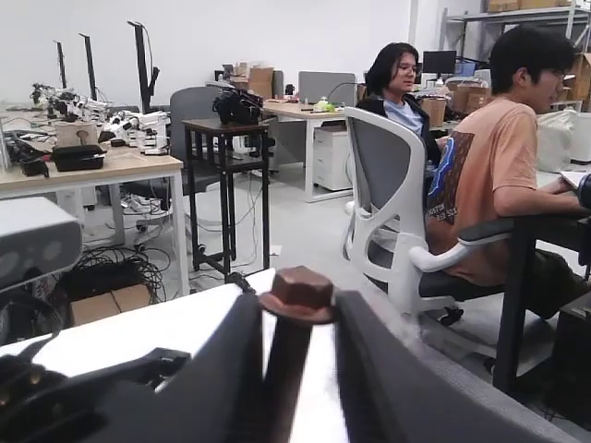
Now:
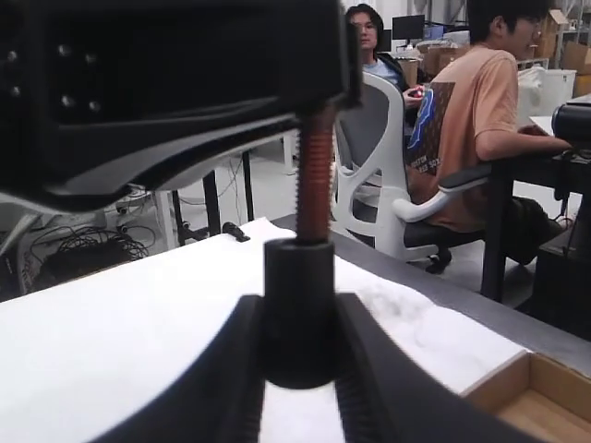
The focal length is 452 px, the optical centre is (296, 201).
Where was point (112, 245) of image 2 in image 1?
[127, 266]
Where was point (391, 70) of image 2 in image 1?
[417, 113]
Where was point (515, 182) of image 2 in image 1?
[538, 241]
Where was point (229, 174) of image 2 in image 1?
[248, 201]
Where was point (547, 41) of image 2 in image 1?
[580, 84]
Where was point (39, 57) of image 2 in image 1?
out of view
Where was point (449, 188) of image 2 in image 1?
[468, 241]
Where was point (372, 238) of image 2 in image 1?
[386, 284]
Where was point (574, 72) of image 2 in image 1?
out of view
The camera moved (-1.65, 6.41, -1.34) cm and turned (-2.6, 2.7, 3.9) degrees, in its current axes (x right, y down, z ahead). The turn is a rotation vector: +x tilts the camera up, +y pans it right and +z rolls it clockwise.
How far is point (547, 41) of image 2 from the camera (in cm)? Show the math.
Same point in image 1: (580, 84)
Lens distortion: small
Corrected for the turn = (580, 84) rotated by (2.6, -2.7, -3.9) degrees = (546, 47)
Shift in y = 47 - 41 = 6 px, too small to triangulate
Depth ≈ 496.7 cm
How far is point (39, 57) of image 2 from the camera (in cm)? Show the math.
Same point in image 1: out of view, so can't triangulate
Depth ≈ 10.7 cm
